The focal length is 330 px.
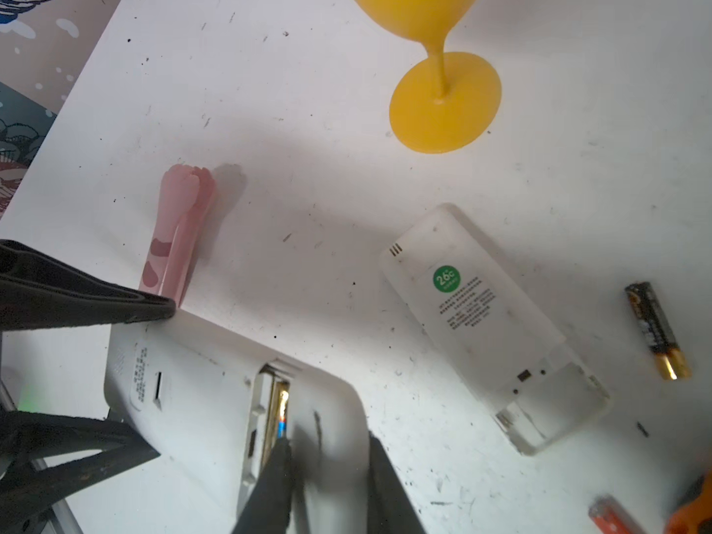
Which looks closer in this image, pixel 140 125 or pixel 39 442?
pixel 39 442

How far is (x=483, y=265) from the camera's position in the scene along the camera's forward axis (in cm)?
19.3

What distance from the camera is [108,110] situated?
38.3cm

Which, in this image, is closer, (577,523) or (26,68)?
(577,523)

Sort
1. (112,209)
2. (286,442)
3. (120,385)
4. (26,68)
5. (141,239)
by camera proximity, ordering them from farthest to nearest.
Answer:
(26,68)
(112,209)
(141,239)
(120,385)
(286,442)

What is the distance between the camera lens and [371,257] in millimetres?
232

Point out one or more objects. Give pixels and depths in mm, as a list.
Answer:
- green sticker (447, 279): 196 mm
- black-and-gold battery (659, 332): 169 mm

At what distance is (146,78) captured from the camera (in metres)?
0.37

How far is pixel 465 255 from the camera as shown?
19.6 centimetres

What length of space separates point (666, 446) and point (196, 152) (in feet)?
1.25

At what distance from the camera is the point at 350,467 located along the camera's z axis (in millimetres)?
78

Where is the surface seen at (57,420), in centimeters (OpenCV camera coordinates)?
(-14.0, 6.8, 14.5)

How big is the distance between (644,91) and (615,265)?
9.8 cm

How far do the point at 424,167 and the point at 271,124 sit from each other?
0.15 m

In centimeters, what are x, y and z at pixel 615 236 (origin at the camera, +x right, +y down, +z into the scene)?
(13.9, -1.6, 19.2)

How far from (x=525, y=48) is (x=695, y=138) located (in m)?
0.11

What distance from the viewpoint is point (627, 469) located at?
16.9 cm

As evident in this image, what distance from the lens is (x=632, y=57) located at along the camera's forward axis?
0.685ft
